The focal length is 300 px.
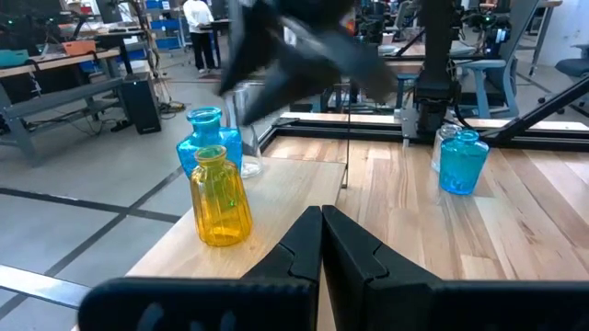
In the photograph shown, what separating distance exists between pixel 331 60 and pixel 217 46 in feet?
18.717

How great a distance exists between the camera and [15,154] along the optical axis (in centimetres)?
293.3

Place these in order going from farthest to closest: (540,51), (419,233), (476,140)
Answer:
(540,51)
(476,140)
(419,233)

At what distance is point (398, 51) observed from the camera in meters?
1.702

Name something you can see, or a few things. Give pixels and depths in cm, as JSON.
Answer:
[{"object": "amber vase", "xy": [221, 199], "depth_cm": 33.0}, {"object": "teal vase", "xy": [211, 138], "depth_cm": 38.7}]

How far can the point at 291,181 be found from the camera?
1.549 ft

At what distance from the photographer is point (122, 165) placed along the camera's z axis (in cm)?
259.4

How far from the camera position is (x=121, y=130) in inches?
132.76

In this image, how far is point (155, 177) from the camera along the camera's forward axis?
2356 mm

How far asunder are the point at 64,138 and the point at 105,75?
0.813 meters

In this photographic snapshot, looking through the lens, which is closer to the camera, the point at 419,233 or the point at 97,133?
the point at 419,233

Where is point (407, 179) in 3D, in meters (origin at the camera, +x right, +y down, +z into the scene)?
(0.202, 0.022, 0.542)

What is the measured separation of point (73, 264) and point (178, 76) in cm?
419.1

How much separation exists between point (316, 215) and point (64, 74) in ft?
13.123

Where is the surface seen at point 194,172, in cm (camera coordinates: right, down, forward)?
(-11.3, 0.5, 33.0)

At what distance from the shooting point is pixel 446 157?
0.485m

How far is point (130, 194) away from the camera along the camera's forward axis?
7.102ft

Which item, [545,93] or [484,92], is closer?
[484,92]
